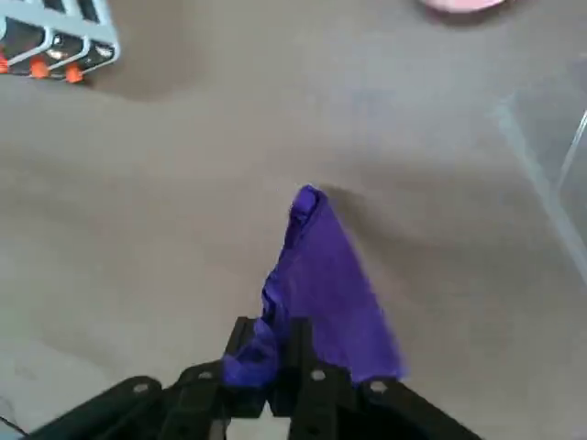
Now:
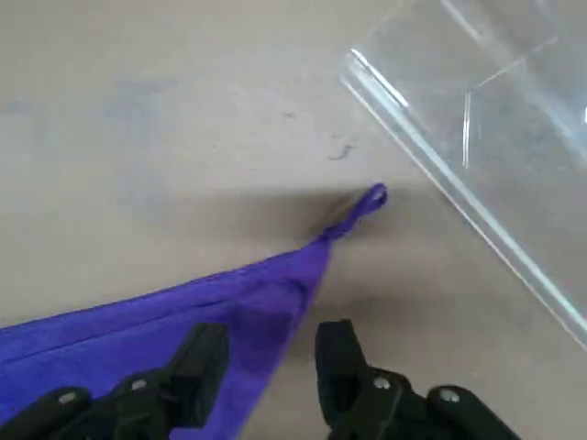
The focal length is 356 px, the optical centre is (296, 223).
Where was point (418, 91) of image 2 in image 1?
[526, 124]
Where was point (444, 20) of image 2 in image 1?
[552, 90]
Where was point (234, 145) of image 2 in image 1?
[420, 133]
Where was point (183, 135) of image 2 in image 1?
[395, 123]
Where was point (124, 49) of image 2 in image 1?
[376, 75]
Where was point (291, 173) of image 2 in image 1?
[445, 153]
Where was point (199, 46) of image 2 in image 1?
[416, 80]
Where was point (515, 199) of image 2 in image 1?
[564, 190]
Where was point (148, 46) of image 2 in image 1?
[389, 75]
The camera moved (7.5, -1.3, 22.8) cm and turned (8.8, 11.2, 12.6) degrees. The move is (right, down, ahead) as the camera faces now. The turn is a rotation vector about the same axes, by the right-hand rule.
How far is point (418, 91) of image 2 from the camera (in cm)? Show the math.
Match in image 1: (526, 124)
Lens distortion: small
Without the rotation = (526, 124) rotated by (-8.8, -11.2, -12.6) degrees = (414, 152)
Shift in y = 152 - 91 = 61 px
Pixels from centre = 152 - 223 = -71 px
Depth = (focal length × move down - pixels from centre × move ahead) / shift = (356 × (-1.3) - (-71) × 22.8) / 61 = (-462.8 - (-1618.8)) / 61 = 1156 / 61 = 19.0 cm
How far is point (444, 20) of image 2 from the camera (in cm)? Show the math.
Match in image 1: (552, 90)
Lens distortion: small
Without the rotation = (552, 90) rotated by (-8.8, -11.2, -12.6) degrees = (426, 122)
Shift in y = 122 - 20 = 102 px
Pixels from centre = 122 - 223 = -101 px
Depth = (focal length × move down - pixels from centre × move ahead) / shift = (356 × (-1.3) - (-101) × 22.8) / 102 = (-462.8 - (-2302.8)) / 102 = 1840 / 102 = 18.0 cm
